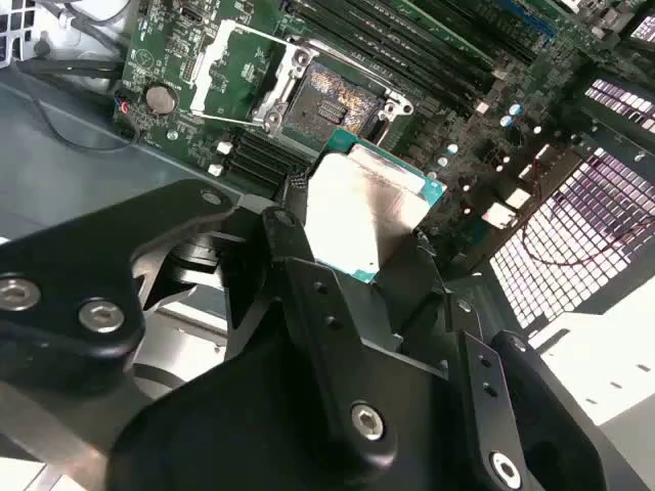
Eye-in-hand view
**Question:** Camera-to-cpu at pixel (362, 210) range? Roughly is fine.
**Answer:** 146mm.

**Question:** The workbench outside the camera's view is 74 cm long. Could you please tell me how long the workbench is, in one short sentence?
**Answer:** The workbench is 74 cm long.

**Question:** Depth to the spot at (112, 79), please. Roughly is fine.
**Answer:** 301mm.

**Question:** What is the direct line distance between the cpu at pixel (362, 210) and the spot at (315, 264)? Roughly is fine.
**Answer:** 59mm.

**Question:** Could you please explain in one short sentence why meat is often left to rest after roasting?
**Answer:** Resting helps the meat keep more of its juices when it is sliced.

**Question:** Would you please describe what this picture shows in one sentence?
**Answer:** A black robotic gripper with a shiny metal-topped chip at its fingertips is positioned over a green circuit board inside a metal computer case.

**Question:** The spot at (91, 125) is how far from the camera? Roughly is fine.
**Answer:** 299mm.

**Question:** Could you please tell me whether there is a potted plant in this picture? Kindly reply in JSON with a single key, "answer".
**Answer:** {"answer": "no"}

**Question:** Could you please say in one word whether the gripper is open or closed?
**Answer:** Closed

